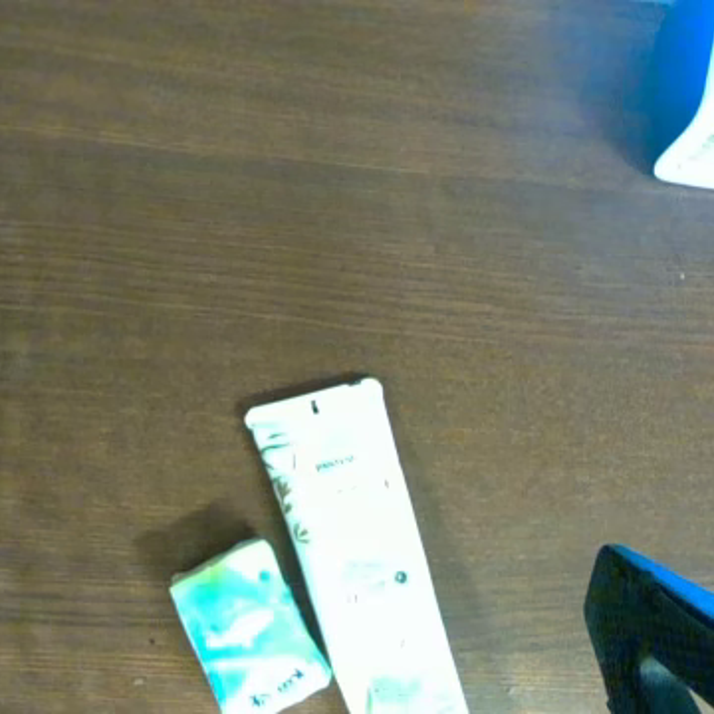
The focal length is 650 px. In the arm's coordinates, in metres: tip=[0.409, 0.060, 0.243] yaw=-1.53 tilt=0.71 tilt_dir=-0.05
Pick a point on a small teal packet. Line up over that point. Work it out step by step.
Small teal packet: at (258, 653)
Where the gripper would land: (236, 542)
Offset right in the picture ≈ 0.011 m
Offset up in the picture ≈ -0.050 m
Picture right, in the arm's axes = (cos(yaw), sin(yaw)) = (cos(-1.53), sin(-1.53)) = (0.041, -0.999)
Picture up, in the arm's axes = (-sin(yaw), cos(yaw)) = (0.999, 0.041)
Move = offset right × picture right + offset up × picture up = 0.011 × (0.041, -0.999) + (-0.050) × (0.999, 0.041) = (-0.049, -0.013) m
New position = tip + move = (0.409, 0.060) + (-0.049, -0.013) = (0.360, 0.047) m
Length of the move = √((-0.049)² + (-0.013)²) = 0.051 m
Lined up before moving (within 0.02 m)? 0.051 ≥ 0.02, so no
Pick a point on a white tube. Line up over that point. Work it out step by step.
White tube: at (320, 433)
Where the gripper would land: (236, 542)
Offset right in the picture ≈ 0.041 m
Offset up in the picture ≈ 0.054 m
Picture right, in the arm's axes = (cos(yaw), sin(yaw)) = (cos(-1.53), sin(-1.53)) = (0.041, -0.999)
Picture up, in the arm's axes = (-sin(yaw), cos(yaw)) = (0.999, 0.041)
Move = offset right × picture right + offset up × picture up = 0.041 × (0.041, -0.999) + 0.054 × (0.999, 0.041) = (0.056, -0.039) m
New position = tip + move = (0.409, 0.060) + (0.056, -0.039) = (0.465, 0.021) m
Length of the move = √(0.056² + (-0.039)²) = 0.068 m
Lined up before moving (within 0.02 m)? 0.068 ≥ 0.02, so no
